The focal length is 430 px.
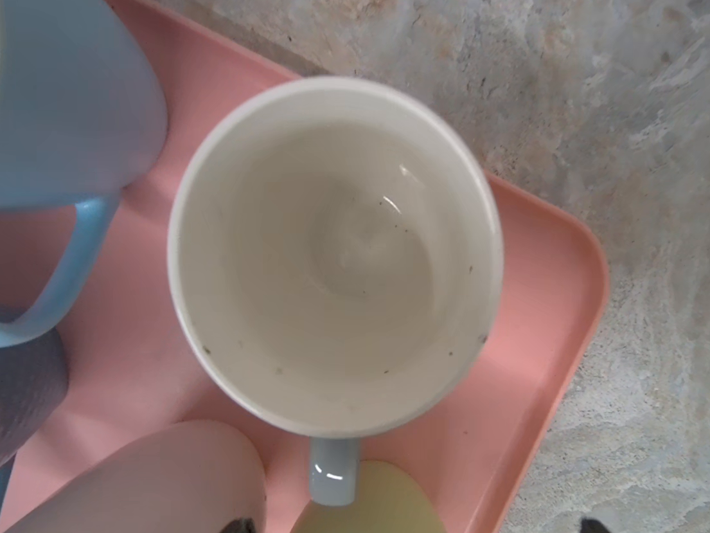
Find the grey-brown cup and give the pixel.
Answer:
(339, 257)

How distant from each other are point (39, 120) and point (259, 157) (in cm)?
5.4

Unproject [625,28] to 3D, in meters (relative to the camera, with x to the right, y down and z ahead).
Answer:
(0.127, -0.103, 0.194)

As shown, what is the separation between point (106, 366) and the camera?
0.227 meters

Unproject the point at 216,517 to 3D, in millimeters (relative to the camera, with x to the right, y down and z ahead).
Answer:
(-47, 81, 153)

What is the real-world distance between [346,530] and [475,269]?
10.6cm

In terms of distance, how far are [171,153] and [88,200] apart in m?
0.044

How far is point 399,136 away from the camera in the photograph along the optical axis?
0.398 ft

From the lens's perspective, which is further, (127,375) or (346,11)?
(127,375)

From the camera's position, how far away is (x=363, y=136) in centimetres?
13.0

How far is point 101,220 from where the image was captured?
189 mm

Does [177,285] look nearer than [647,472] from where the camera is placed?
Yes

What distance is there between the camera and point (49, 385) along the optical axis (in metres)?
0.208

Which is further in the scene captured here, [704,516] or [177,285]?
[704,516]

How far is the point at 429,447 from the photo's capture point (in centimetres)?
21.9

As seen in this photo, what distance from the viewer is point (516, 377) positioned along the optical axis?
21.2 cm

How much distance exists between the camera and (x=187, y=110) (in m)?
0.212

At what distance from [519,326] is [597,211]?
0.066 meters
